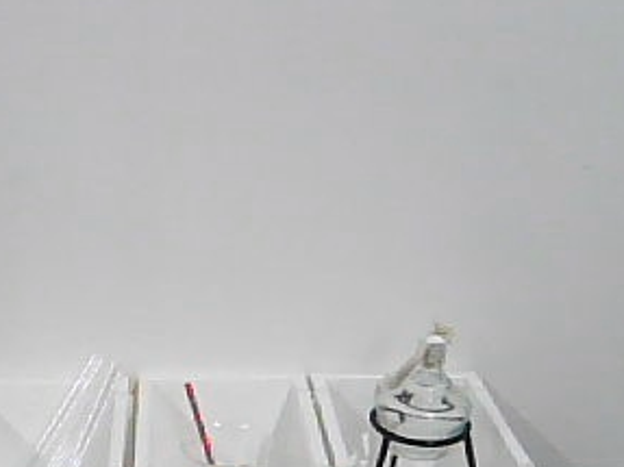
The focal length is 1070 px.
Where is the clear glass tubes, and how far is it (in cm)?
(59, 457), 97.2 cm
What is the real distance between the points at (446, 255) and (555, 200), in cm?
10.4
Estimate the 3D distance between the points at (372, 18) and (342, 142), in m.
0.101
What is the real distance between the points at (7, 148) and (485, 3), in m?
0.408
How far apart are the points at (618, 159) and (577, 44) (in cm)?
10.9
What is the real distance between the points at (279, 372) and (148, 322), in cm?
12.8
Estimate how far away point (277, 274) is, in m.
0.948
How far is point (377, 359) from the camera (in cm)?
98.0
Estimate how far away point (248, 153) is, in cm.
90.3
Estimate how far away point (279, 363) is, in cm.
98.2
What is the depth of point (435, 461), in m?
1.011
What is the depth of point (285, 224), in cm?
93.0
